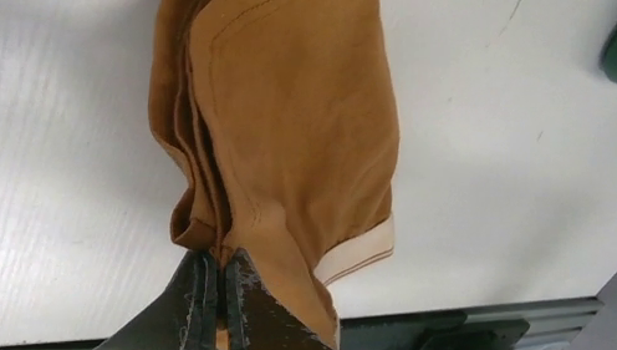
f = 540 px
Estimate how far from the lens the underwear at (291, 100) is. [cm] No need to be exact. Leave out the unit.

24

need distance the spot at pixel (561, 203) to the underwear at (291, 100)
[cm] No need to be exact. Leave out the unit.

34

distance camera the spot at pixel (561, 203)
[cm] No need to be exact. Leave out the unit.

50

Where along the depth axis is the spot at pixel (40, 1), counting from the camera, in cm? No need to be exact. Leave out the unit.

17

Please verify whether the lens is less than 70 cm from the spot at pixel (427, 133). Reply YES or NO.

YES

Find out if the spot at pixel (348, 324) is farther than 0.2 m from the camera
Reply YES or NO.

YES

